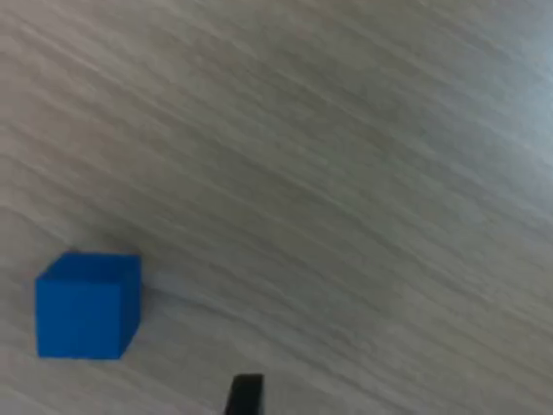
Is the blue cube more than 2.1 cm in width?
Yes
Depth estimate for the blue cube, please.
It's 18.0 cm away.
